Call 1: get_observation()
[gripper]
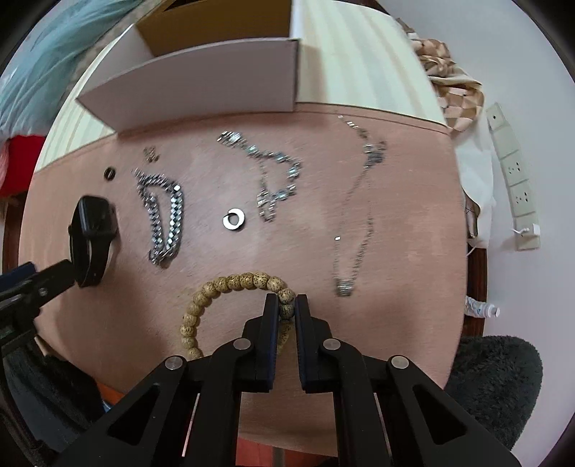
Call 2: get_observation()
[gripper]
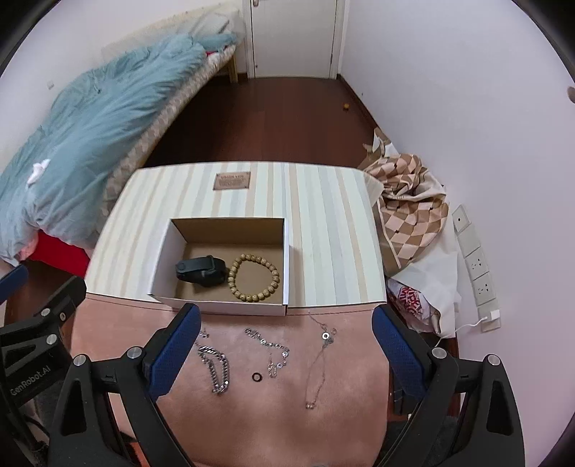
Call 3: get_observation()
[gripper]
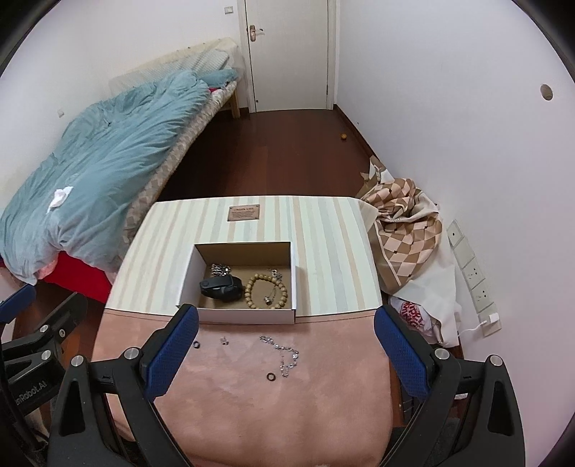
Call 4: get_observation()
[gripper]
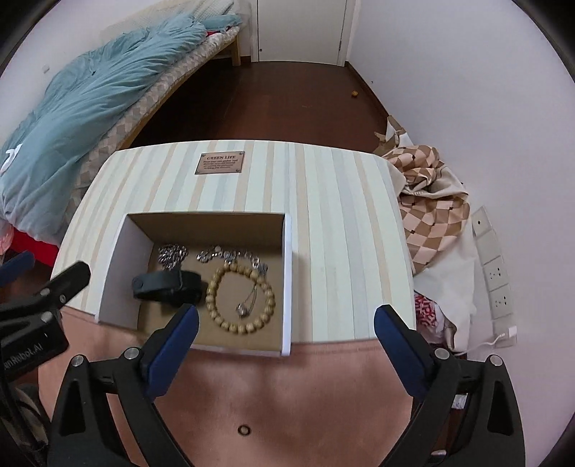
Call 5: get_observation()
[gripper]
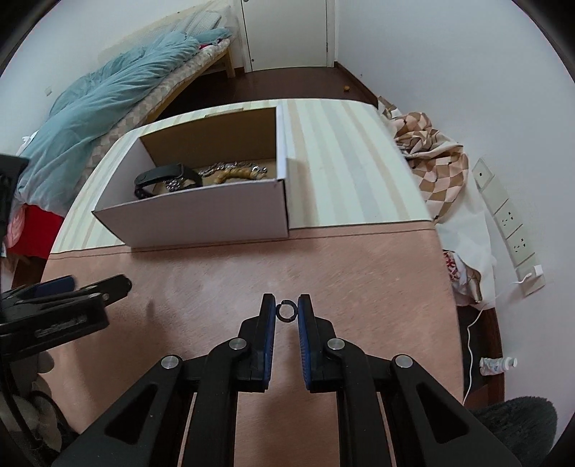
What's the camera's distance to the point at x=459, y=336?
Around 5.4 inches.

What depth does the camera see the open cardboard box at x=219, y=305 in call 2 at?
Around 10.1 inches.

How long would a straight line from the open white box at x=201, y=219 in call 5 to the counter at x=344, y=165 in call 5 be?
Around 6.8 inches.

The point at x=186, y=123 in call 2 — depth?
Around 53.6 inches.

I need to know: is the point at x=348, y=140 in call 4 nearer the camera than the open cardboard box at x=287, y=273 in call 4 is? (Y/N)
N.

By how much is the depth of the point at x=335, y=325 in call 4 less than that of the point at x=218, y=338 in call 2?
2.5 inches.

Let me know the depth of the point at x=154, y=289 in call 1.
Around 5.4 inches.

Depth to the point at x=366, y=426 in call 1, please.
Around 1.5 inches.

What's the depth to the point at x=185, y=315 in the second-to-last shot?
Around 3.7 inches.

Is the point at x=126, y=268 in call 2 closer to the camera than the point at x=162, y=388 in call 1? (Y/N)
N.

